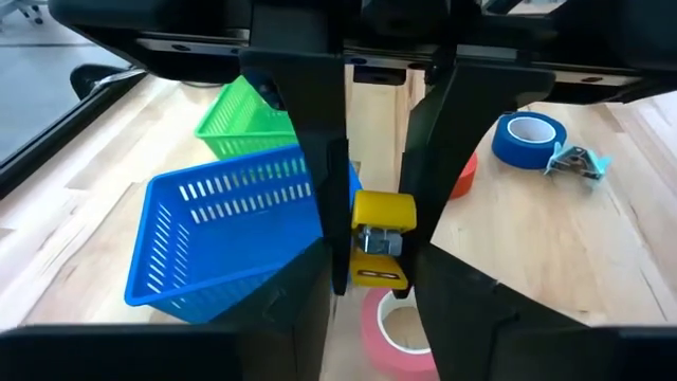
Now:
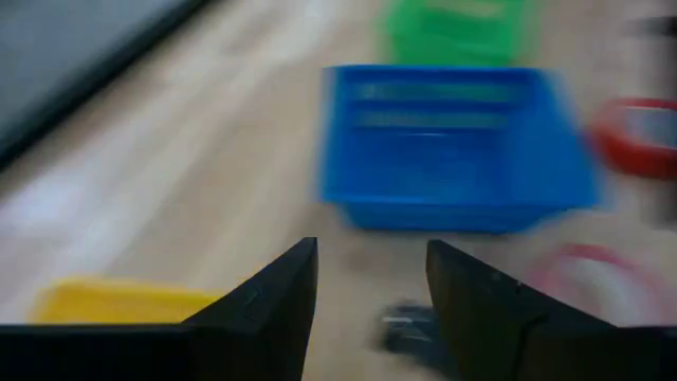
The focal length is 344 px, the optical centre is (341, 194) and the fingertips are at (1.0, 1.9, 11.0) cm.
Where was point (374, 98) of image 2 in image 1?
[196, 197]
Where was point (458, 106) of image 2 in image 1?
[272, 184]
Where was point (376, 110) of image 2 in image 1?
[205, 206]
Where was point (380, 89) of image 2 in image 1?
[197, 188]
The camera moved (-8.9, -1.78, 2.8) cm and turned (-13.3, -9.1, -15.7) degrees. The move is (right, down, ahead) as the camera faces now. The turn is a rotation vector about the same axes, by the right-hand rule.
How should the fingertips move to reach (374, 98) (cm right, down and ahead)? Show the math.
In image 1: (196, 197)
Lens distortion: small
Without the rotation = (196, 197) rotated by (13.3, 9.1, 15.7) degrees = (268, 87)
Shift in x = 268 − 374 = -106 px
Pixels from centre = 268 − 341 = -73 px
Depth = (focal length × move right − pixels from centre × move ahead) ÷ shift = (344 × (-8.9) − (-73) × 2.8) ÷ (-106) = (-3061.6 − (-204.4)) ÷ (-106) = -2857.2 ÷ (-106) = 27.0 cm
Right of the camera = (x − centre x) × depth ÷ focal length = (374 − 341) × 27.0 ÷ 344 = 2.6 cm
Down from the camera = (y − centre y) × depth ÷ focal length = (98 − 194) × 27.0 ÷ 344 = -7.5 cm
Offset = (right, down, depth) − fingertips = (2.6, -7.5, 27.0) − (1.0, 1.9, 11.0) = (1.6, -9.4, 16.0) cm
Is that point where the fingertips would close? no
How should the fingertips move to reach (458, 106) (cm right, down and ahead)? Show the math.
In image 1: (272, 184)
Lens distortion: small
Without the rotation = (272, 184) rotated by (13.3, 9.1, 15.7) degrees = (342, 92)
Shift in x = 342 − 458 = -116 px
Pixels from centre = 342 − 341 = 1 px
Depth = (focal length × move right − pixels from centre × move ahead) ÷ shift = (344 × (-8.9) − 1 × 2.8) ÷ (-116) = (-3061.6 − 2.8) ÷ (-116) = -3064.4 ÷ (-116) = 26.4 cm
Right of the camera = (x − centre x) × depth ÷ focal length = (458 − 341) × 26.4 ÷ 344 = 9.0 cm
Down from the camera = (y − centre y) × depth ÷ focal length = (106 − 194) × 26.4 ÷ 344 = -6.8 cm
Offset = (right, down, depth) − fingertips = (9.0, -6.8, 26.4) − (1.0, 1.9, 11.0) = (8.0, -8.7, 15.4) cm
Is that point where the fingertips would close? no
